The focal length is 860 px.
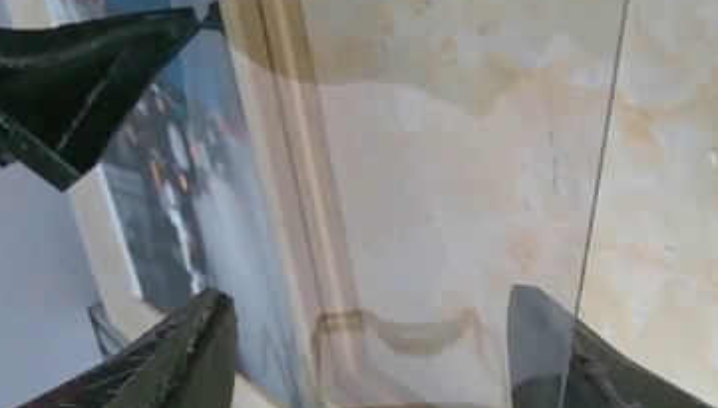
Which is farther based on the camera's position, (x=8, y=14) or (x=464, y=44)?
(x=8, y=14)

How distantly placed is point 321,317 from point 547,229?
0.441 feet

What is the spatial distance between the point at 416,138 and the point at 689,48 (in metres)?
0.104

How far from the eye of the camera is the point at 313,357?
1.118 feet

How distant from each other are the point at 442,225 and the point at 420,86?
0.145ft

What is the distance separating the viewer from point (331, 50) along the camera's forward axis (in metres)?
0.284

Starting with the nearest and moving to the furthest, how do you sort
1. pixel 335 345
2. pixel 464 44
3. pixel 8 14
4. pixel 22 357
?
1. pixel 464 44
2. pixel 335 345
3. pixel 8 14
4. pixel 22 357

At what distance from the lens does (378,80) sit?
26.6 centimetres

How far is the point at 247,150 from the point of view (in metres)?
0.362

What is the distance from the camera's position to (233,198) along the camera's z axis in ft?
1.295

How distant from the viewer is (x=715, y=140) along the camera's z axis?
168 millimetres

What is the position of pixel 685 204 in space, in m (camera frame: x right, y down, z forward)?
(0.070, 0.000, 0.180)

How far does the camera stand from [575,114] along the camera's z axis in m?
0.198

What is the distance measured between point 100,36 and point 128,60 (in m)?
0.013

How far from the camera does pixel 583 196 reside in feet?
0.676

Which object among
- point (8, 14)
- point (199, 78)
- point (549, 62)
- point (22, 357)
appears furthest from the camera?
point (22, 357)

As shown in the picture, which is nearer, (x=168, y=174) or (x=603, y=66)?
(x=603, y=66)

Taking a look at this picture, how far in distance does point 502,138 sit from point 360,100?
0.069 m

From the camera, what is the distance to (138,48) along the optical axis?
312mm

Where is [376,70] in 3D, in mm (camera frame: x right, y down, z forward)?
(6, -41, 264)

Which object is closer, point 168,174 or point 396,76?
point 396,76

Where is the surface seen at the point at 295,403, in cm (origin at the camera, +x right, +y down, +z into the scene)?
(-3.0, 9.5, 41.5)

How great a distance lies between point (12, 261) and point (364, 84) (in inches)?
24.21
